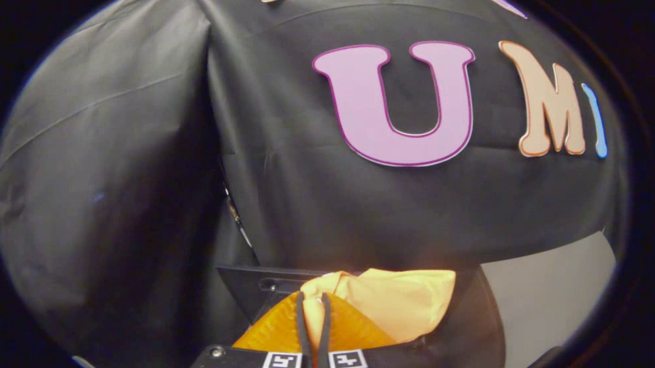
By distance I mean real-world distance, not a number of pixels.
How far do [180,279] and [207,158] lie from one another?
0.276m

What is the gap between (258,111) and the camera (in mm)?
396

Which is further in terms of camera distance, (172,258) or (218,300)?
(218,300)

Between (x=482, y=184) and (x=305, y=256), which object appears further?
(x=305, y=256)

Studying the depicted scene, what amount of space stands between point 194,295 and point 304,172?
39.2cm

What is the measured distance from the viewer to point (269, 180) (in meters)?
0.451

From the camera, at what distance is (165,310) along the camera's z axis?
0.841ft

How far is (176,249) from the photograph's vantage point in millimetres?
306

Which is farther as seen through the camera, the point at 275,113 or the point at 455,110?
the point at 275,113

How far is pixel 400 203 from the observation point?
17.44 inches

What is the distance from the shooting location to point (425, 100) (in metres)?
0.342

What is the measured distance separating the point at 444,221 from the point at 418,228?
2.54 inches

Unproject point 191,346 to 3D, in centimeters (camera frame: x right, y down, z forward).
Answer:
(-31.2, 41.9, 28.0)

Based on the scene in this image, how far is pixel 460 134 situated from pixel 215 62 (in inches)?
19.24

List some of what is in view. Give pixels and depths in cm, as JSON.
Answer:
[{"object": "black booth wall", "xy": [151, 158], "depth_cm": 25.1}]

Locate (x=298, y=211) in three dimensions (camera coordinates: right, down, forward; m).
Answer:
(-0.068, 0.072, 0.496)

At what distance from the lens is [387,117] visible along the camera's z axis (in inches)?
15.04

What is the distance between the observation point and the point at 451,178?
0.389 m
